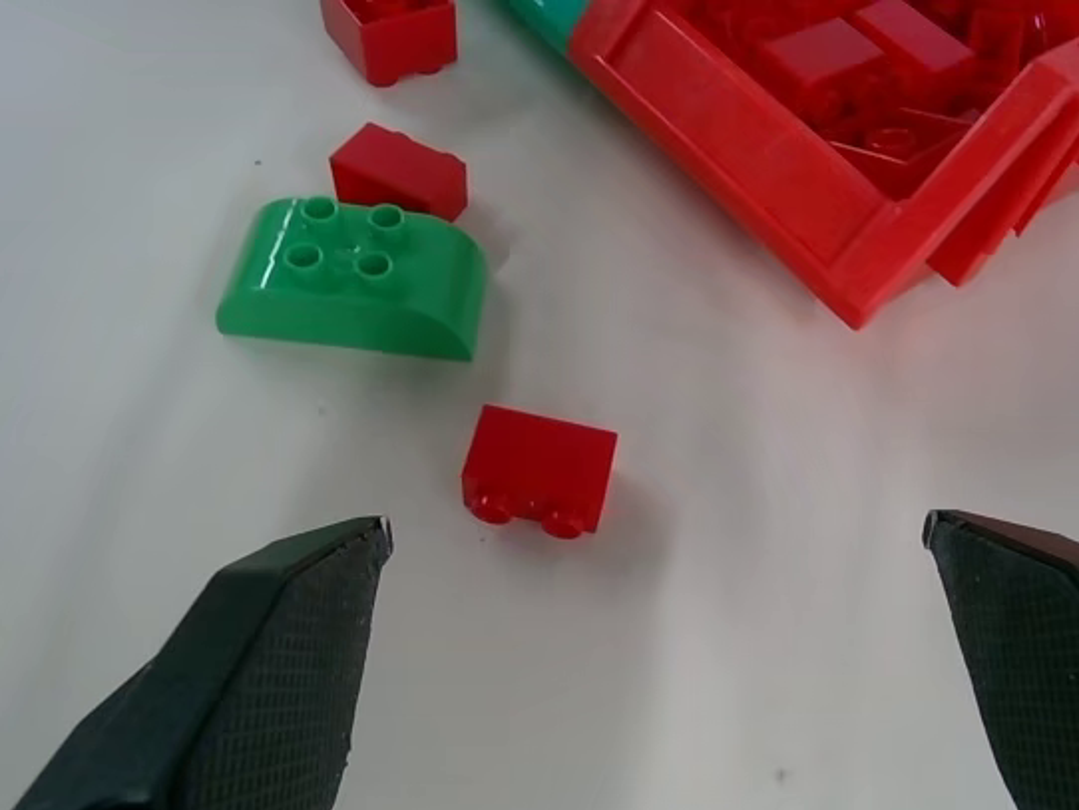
If the camera turned toward the green block near x=329, y=273 and badly overshot, from which edge of the view would the green block near x=329, y=273 leave, left or right? Format: JSON
Answer: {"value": "right"}
Of two statements, 'the green block near x=329, y=273 is left of the centre' and 'the green block near x=329, y=273 is right of the centre', which is true, the first or the second? Format: JSON
Answer: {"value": "the first"}
Sweeping a ruler's edge bottom-to-top across the picture, which object does it meet first, the green block near x=329, y=273 or the red block near x=532, y=468? Format: JSON
Answer: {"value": "the red block"}
